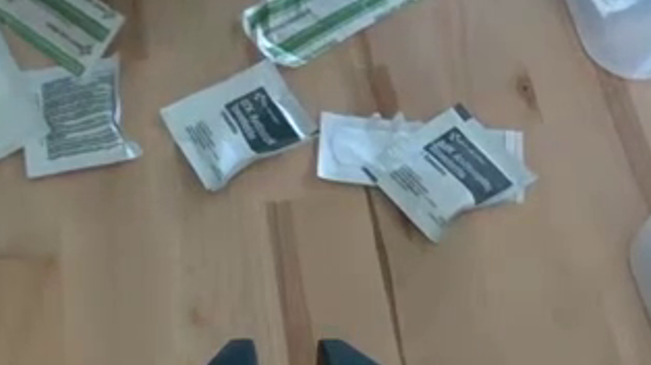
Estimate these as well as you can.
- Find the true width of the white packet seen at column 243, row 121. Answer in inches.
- 2.2 inches
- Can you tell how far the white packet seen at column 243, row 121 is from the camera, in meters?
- 0.302 meters
